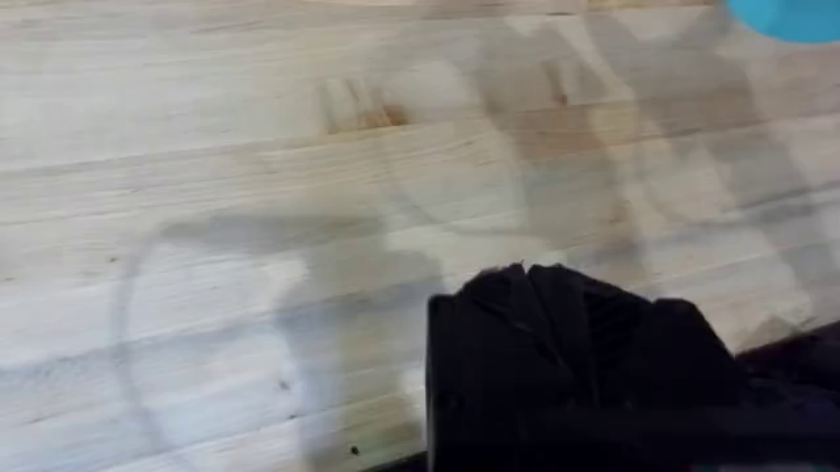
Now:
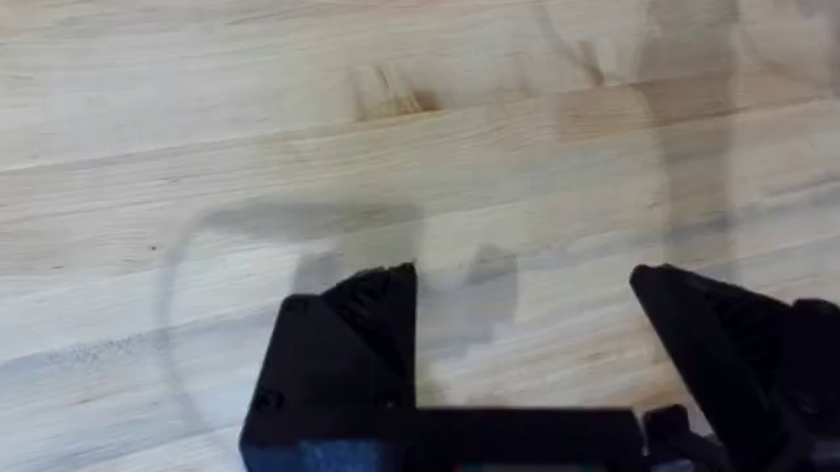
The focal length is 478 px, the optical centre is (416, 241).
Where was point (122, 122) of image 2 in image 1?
[81, 130]
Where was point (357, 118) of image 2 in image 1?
[327, 131]
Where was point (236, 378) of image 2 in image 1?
[199, 393]
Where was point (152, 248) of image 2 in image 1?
[112, 260]
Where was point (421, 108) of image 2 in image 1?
[391, 121]
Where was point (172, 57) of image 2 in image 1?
[136, 64]
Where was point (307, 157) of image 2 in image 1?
[276, 169]
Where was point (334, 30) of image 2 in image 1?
[304, 43]
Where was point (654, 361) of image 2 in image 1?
hidden
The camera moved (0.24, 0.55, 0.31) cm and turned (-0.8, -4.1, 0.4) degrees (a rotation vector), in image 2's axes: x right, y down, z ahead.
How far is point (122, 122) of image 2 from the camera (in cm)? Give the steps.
In image 1: (81, 130)
Lens distortion: small
Corrected for the turn = (81, 130) rotated by (0.8, 4.1, -0.4) degrees = (128, 130)
Parallax in y = 130 − 122 = 8 px, too small to triangulate
Depth ≈ 36.9 cm
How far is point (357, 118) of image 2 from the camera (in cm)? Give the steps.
In image 1: (327, 131)
Lens distortion: small
Corrected for the turn = (327, 131) rotated by (0.8, 4.1, -0.4) degrees = (361, 126)
Parallax in y = 126 − 118 = 8 px, too small to triangulate
Depth ≈ 40.6 cm
